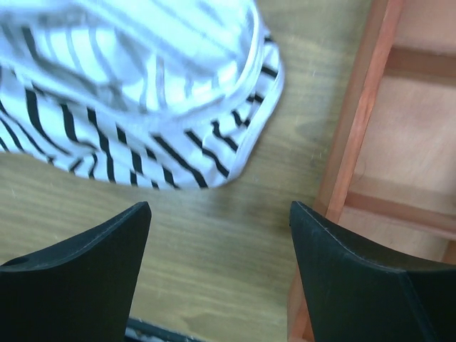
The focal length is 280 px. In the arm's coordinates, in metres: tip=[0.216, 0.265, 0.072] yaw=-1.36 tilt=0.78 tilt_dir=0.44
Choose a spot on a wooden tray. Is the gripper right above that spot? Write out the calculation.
Wooden tray: pixel (388, 187)
Where the gripper would land: (238, 190)
Gap right in the image ≈ 0.100 m
Gap up in the image ≈ 0.005 m
Image right, in the arm's axes = (cos(yaw), sin(yaw)) = (cos(-1.36), sin(-1.36)) = (0.209, -0.978)
Image up, in the arm's axes = (-sin(yaw), cos(yaw)) = (0.978, 0.209)
Move = gap right · image right + gap up · image up = 0.100 · (0.209, -0.978) + 0.005 · (0.978, 0.209) = (0.026, -0.097) m
Goal = tip + move = (0.216, 0.265) + (0.026, -0.097) = (0.242, 0.168) m
Distance to move = √(0.026² + (-0.097)²) = 0.100 m
Lined up (within 0.02 m)? 0.100 ≥ 0.02, so no
